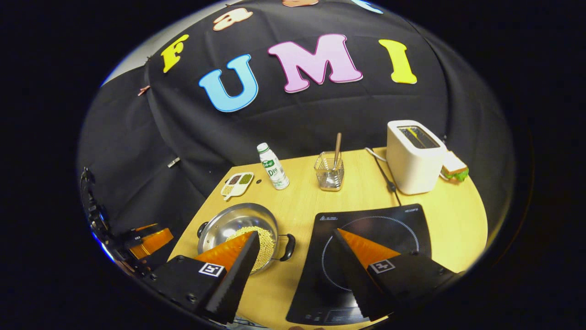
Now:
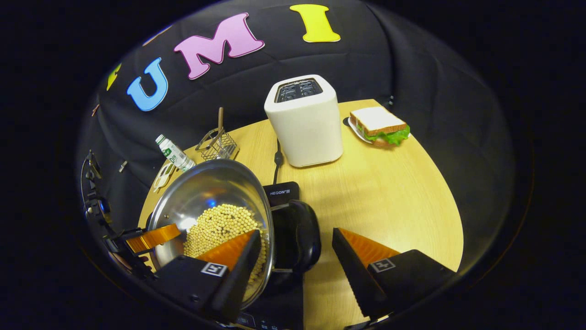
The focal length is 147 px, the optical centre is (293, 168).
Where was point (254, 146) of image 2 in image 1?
[359, 172]
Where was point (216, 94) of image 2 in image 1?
[308, 114]
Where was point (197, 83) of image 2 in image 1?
[291, 97]
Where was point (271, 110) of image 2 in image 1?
[417, 153]
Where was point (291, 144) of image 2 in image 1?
[416, 177]
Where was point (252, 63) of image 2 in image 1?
[350, 93]
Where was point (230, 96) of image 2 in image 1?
[323, 119]
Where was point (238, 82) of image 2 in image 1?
[334, 108]
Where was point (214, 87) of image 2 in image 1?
[309, 107]
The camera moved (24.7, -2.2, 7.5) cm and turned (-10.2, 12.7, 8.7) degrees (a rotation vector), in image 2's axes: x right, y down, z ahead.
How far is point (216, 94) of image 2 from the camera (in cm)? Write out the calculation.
Same point in image 1: (308, 114)
Lens distortion: too large to triangulate
Depth by eye ≈ 54.0 cm
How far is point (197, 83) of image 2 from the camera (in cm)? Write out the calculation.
Same point in image 1: (291, 97)
Lens distortion: too large to triangulate
Depth by eye ≈ 46.6 cm
